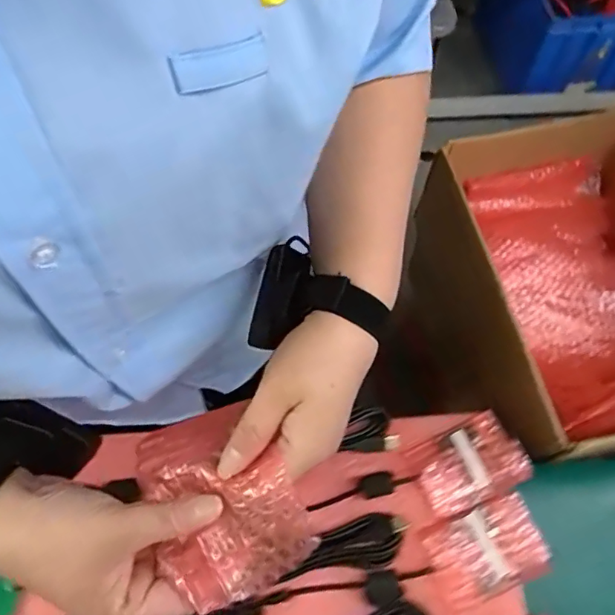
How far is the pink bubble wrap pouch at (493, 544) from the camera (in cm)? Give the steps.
Endpoints: (433, 576), (538, 530)
True size ≈ 10.3 cm
Size in the image = √((538 - 433)² + (576 - 530)²) = 115 px
Focal length ≈ 510 px
Distance = focal length × true size / size in the image = 510 × 10.3 / 115 = 45.7 cm
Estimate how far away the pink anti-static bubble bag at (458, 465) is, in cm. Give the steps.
Endpoints: (422, 492), (518, 442)
True size ≈ 10.4 cm
Size in the image = √((518 - 422)² + (492 - 442)²) = 108 px
Distance = focal length × true size / size in the image = 510 × 10.4 / 108 = 49.1 cm
